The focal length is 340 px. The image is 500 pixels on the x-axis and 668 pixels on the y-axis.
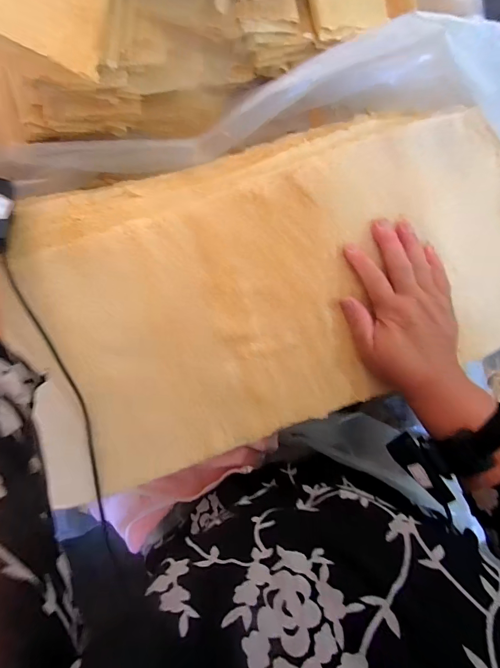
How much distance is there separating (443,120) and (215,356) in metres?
0.35

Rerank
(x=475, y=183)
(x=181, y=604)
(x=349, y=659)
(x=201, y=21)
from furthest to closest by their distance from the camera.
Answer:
(x=475, y=183)
(x=201, y=21)
(x=181, y=604)
(x=349, y=659)

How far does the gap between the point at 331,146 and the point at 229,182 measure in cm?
11.2

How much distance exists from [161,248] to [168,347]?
10.6cm

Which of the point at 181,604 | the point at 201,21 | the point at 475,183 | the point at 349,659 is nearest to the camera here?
the point at 349,659

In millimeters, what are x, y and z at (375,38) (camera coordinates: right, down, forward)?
(111, -268, 303)

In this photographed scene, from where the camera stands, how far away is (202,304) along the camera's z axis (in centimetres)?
36.6

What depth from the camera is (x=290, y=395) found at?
0.39 metres

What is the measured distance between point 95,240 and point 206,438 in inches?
9.60

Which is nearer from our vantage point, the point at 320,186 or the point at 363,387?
the point at 320,186

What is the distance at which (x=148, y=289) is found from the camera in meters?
0.35

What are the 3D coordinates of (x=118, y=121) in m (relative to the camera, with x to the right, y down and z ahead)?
(-0.163, -0.261, 0.390)

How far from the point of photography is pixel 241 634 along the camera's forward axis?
212mm

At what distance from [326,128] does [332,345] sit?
0.24m

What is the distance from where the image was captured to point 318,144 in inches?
14.09

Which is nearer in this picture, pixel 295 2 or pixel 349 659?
pixel 349 659

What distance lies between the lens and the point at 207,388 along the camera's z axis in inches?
14.79

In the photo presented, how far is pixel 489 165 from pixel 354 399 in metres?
0.31

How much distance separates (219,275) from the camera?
36.5cm

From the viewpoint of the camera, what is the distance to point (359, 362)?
0.39 meters

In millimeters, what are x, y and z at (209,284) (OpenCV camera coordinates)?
(-46, -55, 364)

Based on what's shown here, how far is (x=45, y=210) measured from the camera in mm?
343
